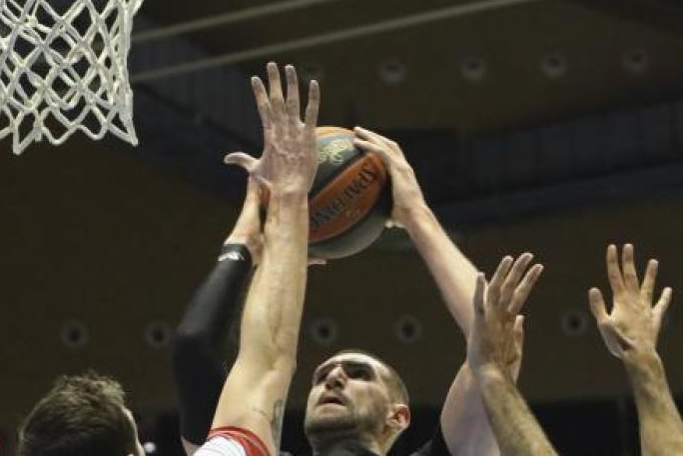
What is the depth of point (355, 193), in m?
4.516
